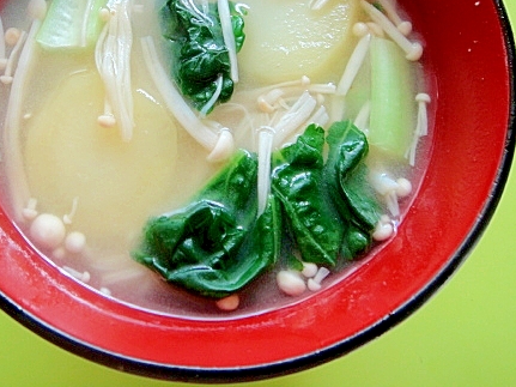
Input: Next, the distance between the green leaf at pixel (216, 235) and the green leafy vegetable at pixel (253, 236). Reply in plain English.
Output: The estimated distance from the green leafy vegetable at pixel (253, 236) to the green leaf at pixel (216, 235) is 0.7 centimeters.
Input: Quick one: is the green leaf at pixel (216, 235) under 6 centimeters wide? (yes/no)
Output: yes
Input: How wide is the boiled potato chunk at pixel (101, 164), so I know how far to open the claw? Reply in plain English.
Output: The span of the boiled potato chunk at pixel (101, 164) from edge to edge is 3.0 centimeters.
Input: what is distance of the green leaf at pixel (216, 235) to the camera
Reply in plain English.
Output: The distance between the lens and the green leaf at pixel (216, 235) is 20.1 centimeters.
